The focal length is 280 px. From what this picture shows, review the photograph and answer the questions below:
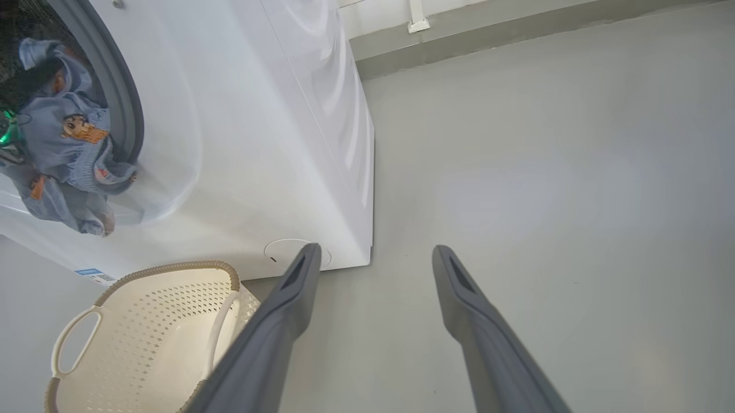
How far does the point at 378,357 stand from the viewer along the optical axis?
0.39 meters

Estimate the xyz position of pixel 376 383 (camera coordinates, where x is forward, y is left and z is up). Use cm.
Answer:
(36.6, -1.2, -24.0)

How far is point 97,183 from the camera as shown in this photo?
0.974ft

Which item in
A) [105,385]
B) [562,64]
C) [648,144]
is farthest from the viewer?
[562,64]

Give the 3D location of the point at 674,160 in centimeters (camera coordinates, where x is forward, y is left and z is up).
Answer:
(43.4, -50.0, 6.6)

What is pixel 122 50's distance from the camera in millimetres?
229

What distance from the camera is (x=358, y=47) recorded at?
2.949ft

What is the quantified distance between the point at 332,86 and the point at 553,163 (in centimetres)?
40.8

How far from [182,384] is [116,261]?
0.24 meters

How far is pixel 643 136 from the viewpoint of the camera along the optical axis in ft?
1.57

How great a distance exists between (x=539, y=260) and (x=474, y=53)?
0.66 m

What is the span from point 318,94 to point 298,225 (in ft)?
0.56

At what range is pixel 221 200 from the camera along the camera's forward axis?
343 millimetres

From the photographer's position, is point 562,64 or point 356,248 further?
point 562,64

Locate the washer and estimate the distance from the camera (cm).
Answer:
(259,144), 27.8 cm

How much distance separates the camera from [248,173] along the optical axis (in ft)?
1.01

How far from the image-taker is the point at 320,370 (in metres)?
0.40
